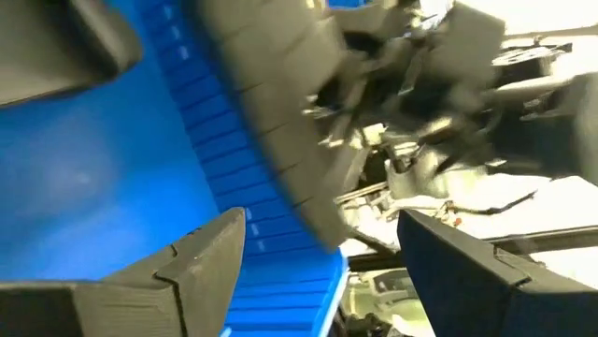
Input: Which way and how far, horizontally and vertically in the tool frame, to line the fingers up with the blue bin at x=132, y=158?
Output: 24.6 centimeters left and 7.1 centimeters down
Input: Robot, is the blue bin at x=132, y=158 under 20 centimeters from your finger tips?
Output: no
